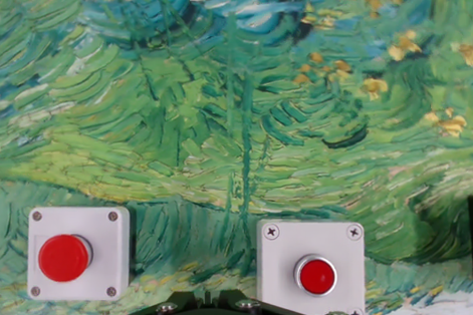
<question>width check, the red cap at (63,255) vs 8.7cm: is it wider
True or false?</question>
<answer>False</answer>
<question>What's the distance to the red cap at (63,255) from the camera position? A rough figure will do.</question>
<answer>I'd say 32cm.</answer>
